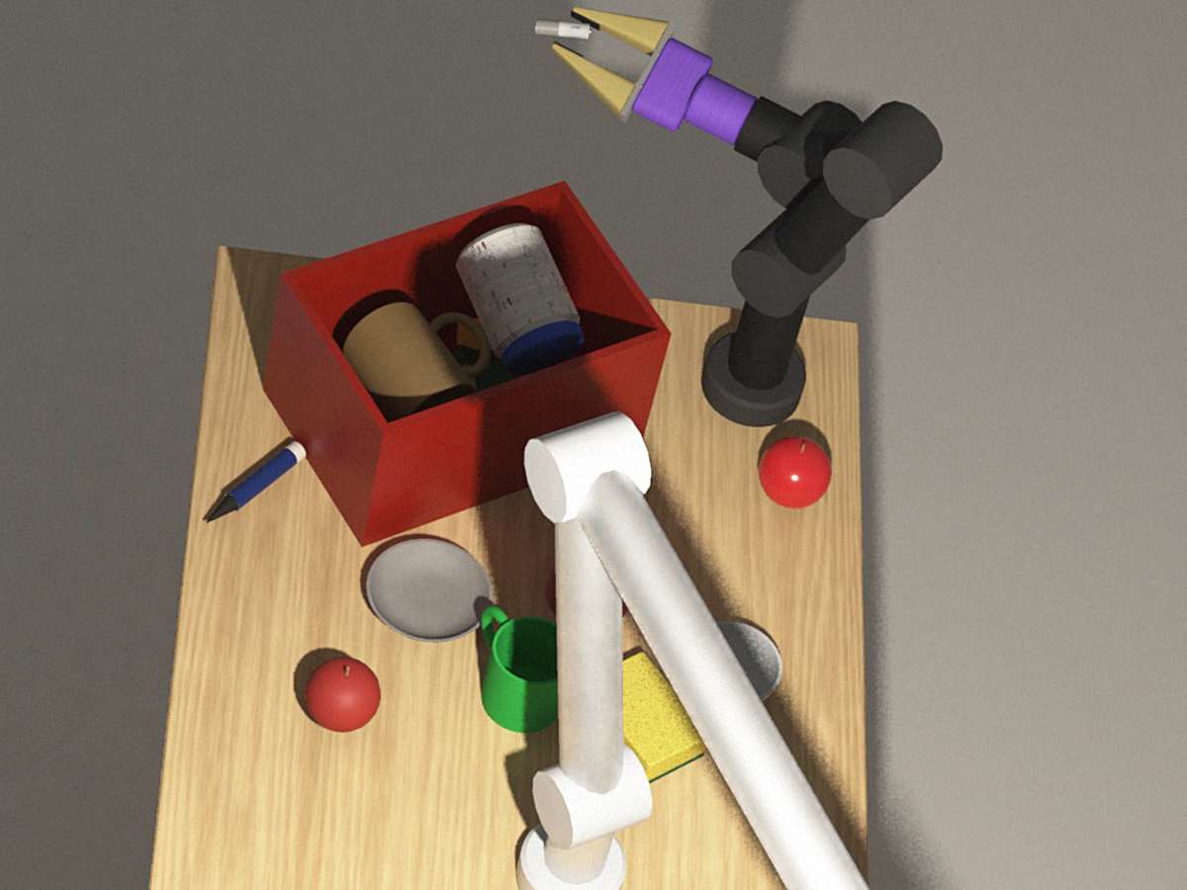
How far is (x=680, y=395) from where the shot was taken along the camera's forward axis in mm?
4043

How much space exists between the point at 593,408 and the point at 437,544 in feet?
0.63

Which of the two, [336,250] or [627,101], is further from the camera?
[336,250]

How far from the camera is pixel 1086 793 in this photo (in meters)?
4.84

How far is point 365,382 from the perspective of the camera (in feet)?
12.69

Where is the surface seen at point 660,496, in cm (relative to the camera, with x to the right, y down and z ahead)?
(6.3, 4.9, 396.3)

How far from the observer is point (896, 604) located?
4.96 meters

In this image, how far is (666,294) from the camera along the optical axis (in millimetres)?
5202

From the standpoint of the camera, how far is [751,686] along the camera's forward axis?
328.7 cm

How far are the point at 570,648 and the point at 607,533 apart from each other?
16.3cm

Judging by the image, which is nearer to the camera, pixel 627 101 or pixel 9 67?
pixel 627 101

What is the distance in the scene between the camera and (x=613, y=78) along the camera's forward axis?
389.7 cm

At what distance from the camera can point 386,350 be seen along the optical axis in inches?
151.52

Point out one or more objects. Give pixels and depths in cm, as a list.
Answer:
- battery (563, 29): 391.6 cm
- sponge (656, 720): 376.3 cm

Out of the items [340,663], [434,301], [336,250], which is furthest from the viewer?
[336,250]

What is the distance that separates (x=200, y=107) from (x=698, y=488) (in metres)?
1.50

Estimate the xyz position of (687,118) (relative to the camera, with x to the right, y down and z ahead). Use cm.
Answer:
(8.7, -30.1, 389.9)

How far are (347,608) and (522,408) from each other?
0.789 ft
